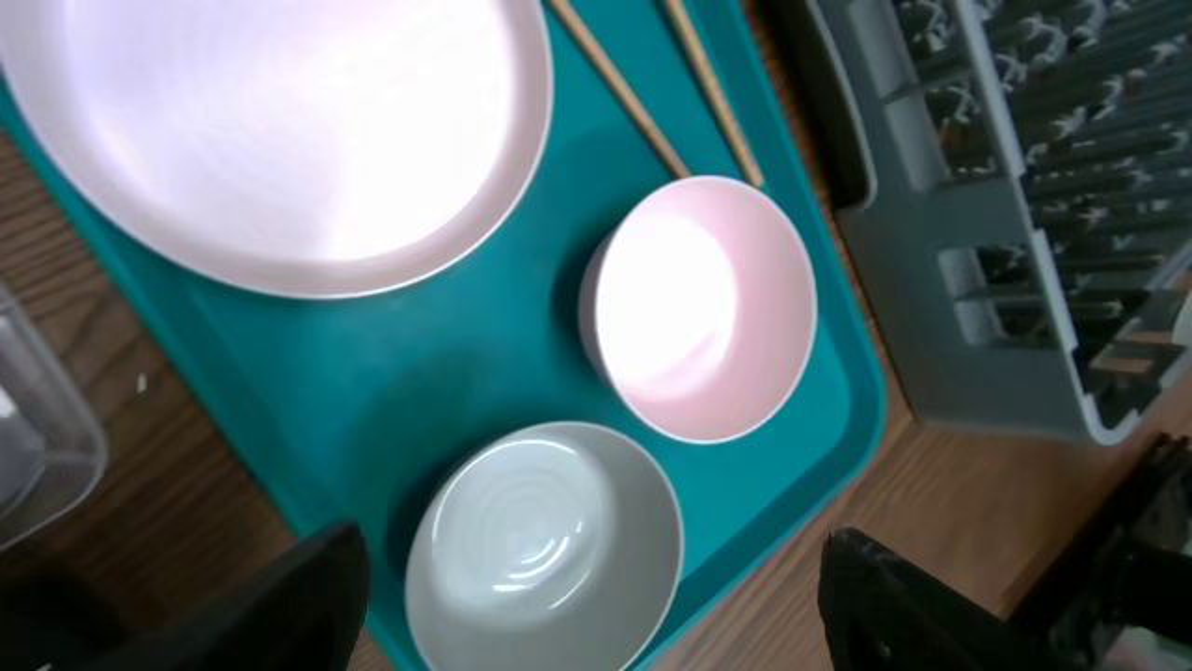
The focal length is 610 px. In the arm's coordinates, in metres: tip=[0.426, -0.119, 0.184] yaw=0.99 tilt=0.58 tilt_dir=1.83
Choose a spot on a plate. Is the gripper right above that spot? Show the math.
Plate: at (280, 131)
Where the gripper would land: (422, 398)
Gap right in the picture ~ -0.056 m
Gap up in the picture ~ 0.108 m
Picture right, in the arm's axes = (cos(yaw), sin(yaw)) = (cos(0.99), sin(0.99)) = (0.549, 0.836)
Picture up, in the arm's axes = (-sin(yaw), cos(yaw)) = (-0.836, 0.549)
Move = gap right * picture right + gap up * picture up = -0.056 * (0.549, 0.836) + 0.108 * (-0.836, 0.549) = (-0.121, 0.012) m
Goal = tip + move = (0.426, -0.119) + (-0.121, 0.012) = (0.305, -0.107) m
Distance to move = sqrt((-0.121)**2 + 0.012**2) = 0.122 m
Lined up (within 0.02 m)? 0.122 >= 0.02, so no
